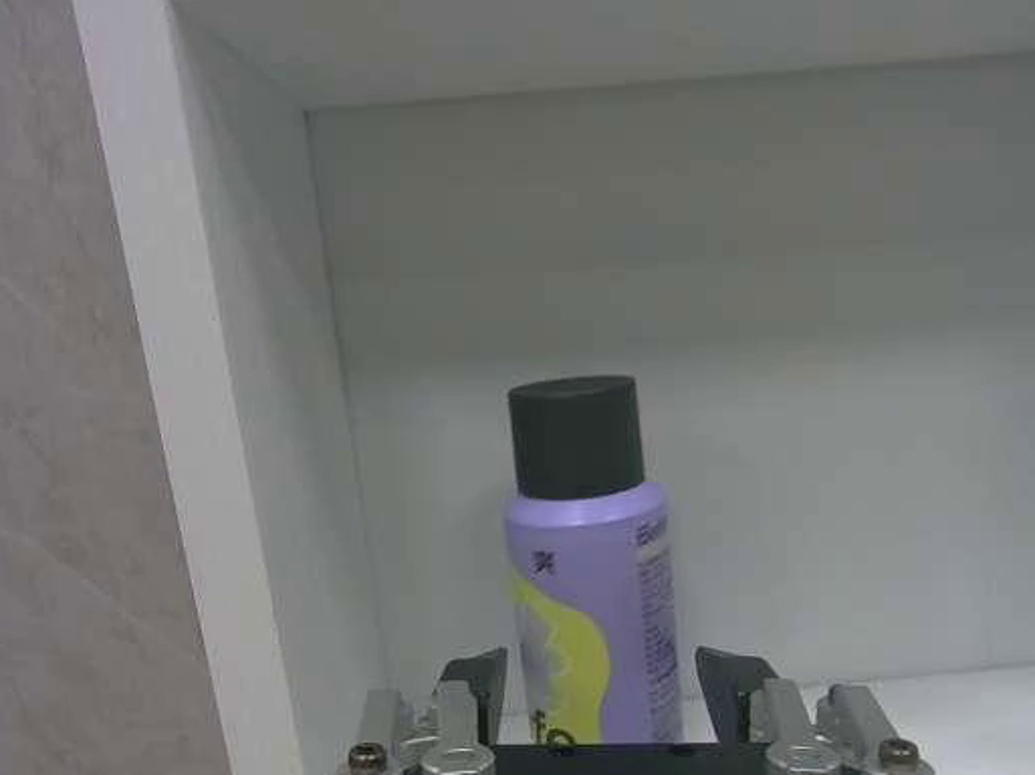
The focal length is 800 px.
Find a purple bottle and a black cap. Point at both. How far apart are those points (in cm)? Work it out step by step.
Purple bottle: pixel (586, 517), depth: about 19.9 cm
Black cap: pixel (576, 432), depth: about 19.7 cm
Offset across the image: about 2.1 cm
Depth offset = 19.9 - 19.7 = 0.2 cm
Straight-line distance = sqrt(offset across the image^2 + depth offset^2) = sqrt(2.1^2 + 0.2^2) = 2.1 cm
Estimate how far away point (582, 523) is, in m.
0.199
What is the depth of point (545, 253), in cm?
24.9
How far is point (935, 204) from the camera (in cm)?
24.8
